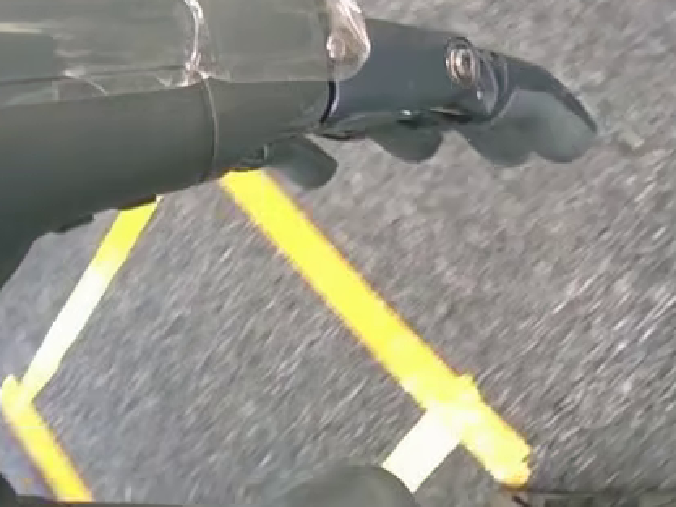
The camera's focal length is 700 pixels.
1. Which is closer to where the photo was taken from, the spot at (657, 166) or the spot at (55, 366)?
spot at (657, 166)
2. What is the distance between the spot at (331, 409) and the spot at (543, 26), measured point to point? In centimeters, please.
35.1
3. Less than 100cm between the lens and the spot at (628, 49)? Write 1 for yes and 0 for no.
1
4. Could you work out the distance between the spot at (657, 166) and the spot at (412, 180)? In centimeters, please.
18.8
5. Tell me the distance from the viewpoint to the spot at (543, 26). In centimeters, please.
51.5
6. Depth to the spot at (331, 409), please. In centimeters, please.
59.8
